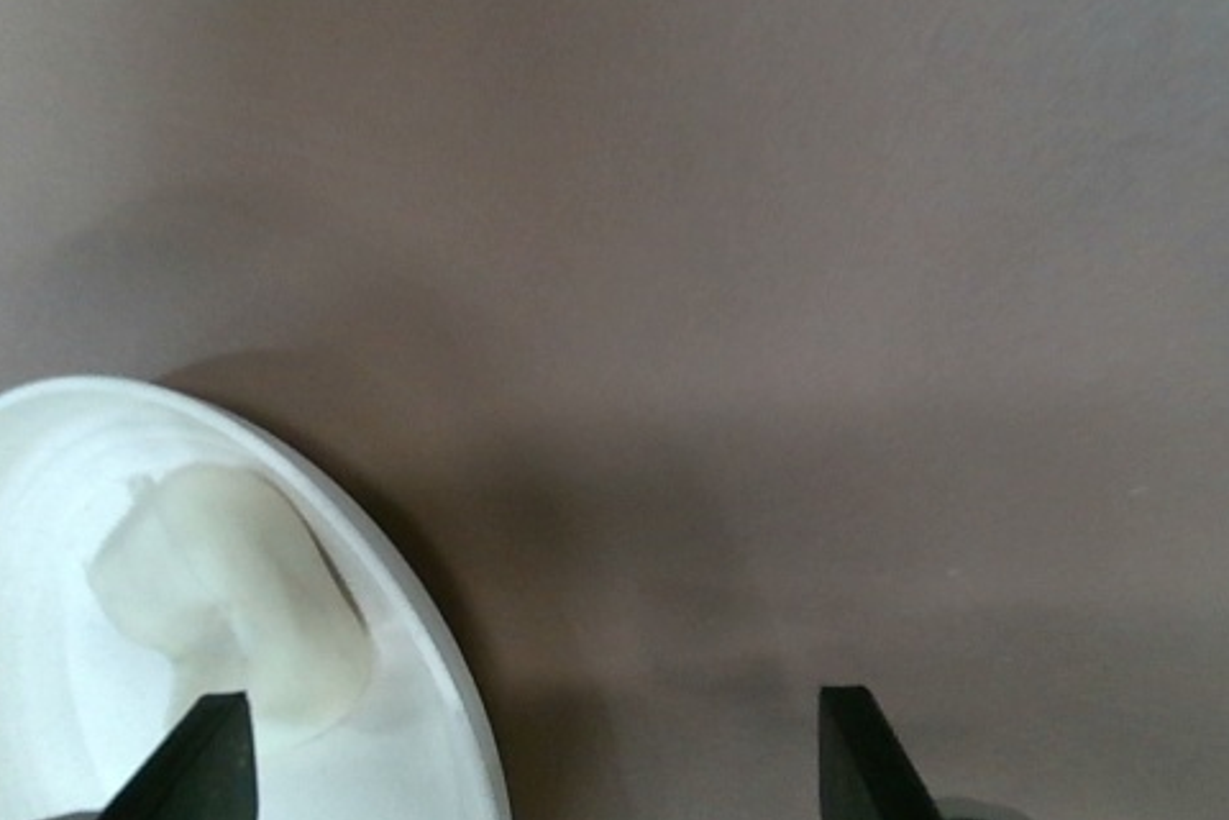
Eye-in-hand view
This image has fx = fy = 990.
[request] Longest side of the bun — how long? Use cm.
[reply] End to end, the bun spans about 6.6 cm.
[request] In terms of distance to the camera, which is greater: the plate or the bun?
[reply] Comparing how far the plate and the bun are from the camera, the farther is the plate.
